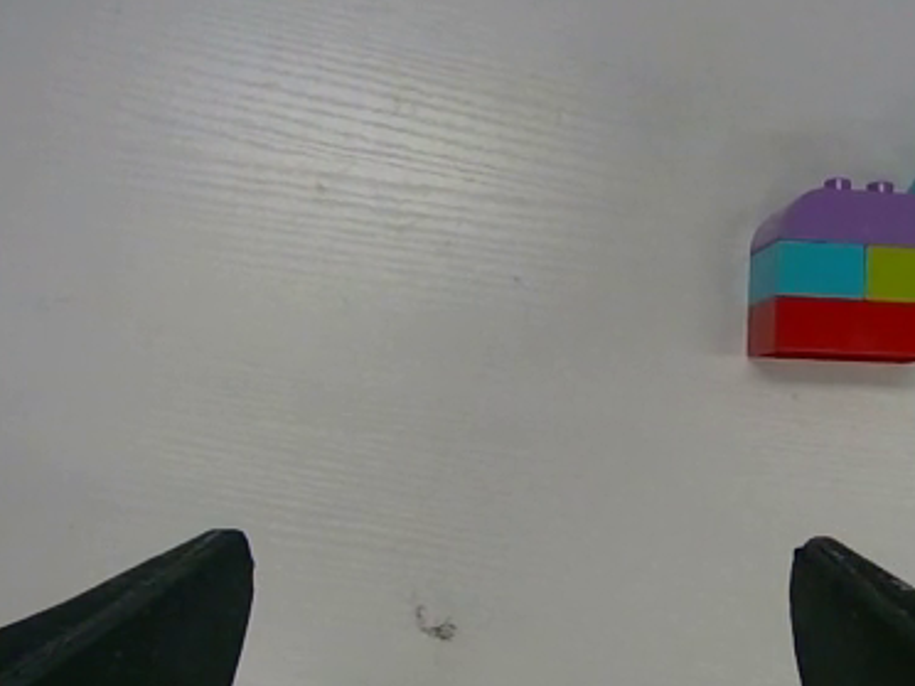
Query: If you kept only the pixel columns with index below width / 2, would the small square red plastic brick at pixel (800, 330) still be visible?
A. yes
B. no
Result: B.
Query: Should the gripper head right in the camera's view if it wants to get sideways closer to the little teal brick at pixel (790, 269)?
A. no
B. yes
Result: B.
